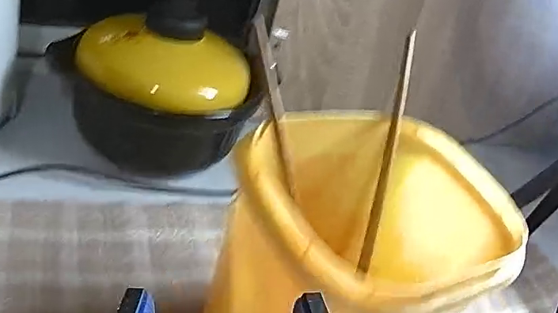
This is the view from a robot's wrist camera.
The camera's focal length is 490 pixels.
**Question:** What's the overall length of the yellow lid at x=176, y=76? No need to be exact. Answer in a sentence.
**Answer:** The actual length of the yellow lid at x=176, y=76 is close to 14 cm.

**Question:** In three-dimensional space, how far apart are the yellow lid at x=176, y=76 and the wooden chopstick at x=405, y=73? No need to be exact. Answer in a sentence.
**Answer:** The segment joining the yellow lid at x=176, y=76 and the wooden chopstick at x=405, y=73 has a length of 16 cm.

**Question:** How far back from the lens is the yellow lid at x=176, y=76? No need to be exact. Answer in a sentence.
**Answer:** Seen from the camera, the yellow lid at x=176, y=76 lies at a depth of 35 cm.

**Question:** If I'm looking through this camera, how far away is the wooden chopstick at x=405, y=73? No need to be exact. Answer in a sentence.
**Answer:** The camera is separated from the wooden chopstick at x=405, y=73 by 26 cm.

